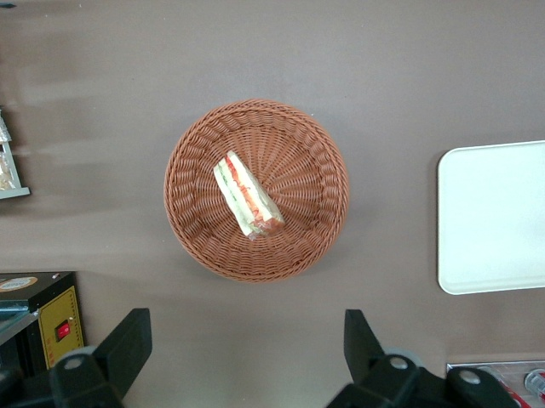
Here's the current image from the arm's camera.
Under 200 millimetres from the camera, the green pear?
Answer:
No green pear in this image
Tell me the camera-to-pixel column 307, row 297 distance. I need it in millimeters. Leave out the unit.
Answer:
614
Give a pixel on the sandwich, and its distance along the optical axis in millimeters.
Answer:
column 248, row 198, 477 millimetres
